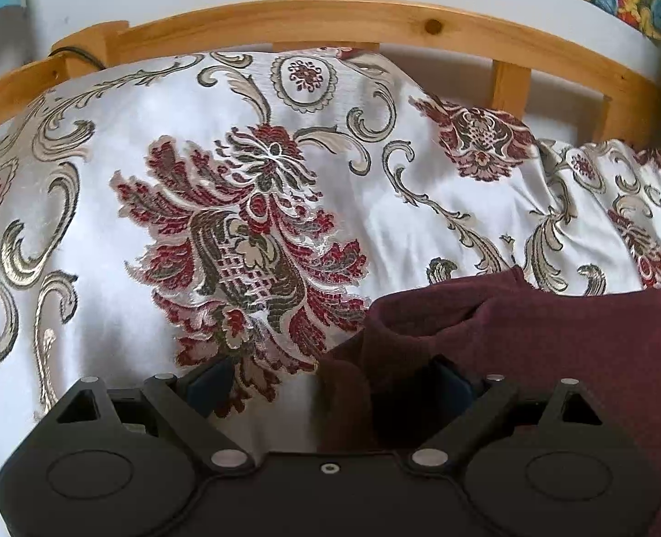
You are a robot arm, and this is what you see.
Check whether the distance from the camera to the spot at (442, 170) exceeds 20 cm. Yep
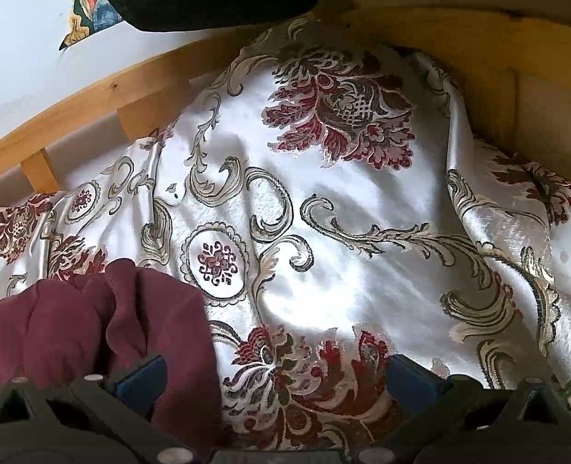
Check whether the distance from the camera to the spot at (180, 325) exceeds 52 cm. Nope
